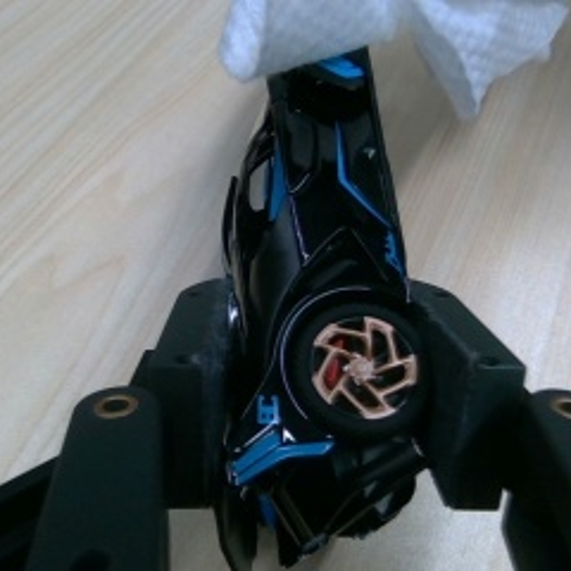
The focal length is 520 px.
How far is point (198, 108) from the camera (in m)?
0.203
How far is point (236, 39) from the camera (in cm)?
8.7
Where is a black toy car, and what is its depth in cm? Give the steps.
Position in the image: (331, 374)
Endpoints: (324, 63), (329, 536)
Size in pixels = √((329 − 324)² + (536 − 63)²) = 473 px
True size ≈ 8.1 cm
Depth = focal length × true size ÷ size in pixels = 520 × 8.1 ÷ 473 = 8.9 cm
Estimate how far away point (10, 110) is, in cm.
20.5
